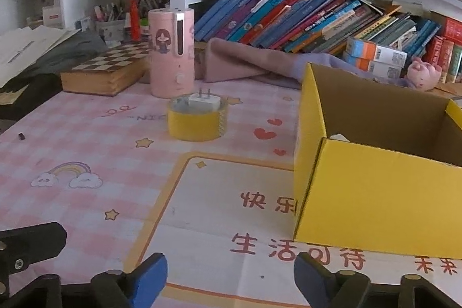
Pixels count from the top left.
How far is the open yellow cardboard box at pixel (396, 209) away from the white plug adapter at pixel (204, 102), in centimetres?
28.8 centimetres
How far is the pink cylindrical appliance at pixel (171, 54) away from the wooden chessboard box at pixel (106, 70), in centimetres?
14.8 centimetres
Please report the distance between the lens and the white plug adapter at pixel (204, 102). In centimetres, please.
41.2 centimetres
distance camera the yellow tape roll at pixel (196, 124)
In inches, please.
16.0 inches
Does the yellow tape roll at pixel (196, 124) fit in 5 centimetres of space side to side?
No
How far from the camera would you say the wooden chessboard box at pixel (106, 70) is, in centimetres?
52.6 centimetres
